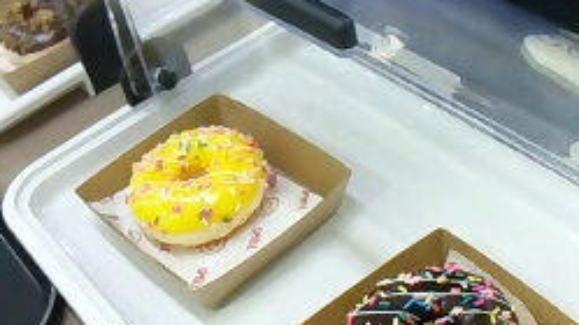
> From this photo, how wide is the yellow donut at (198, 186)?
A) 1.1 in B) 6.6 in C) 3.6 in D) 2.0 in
C
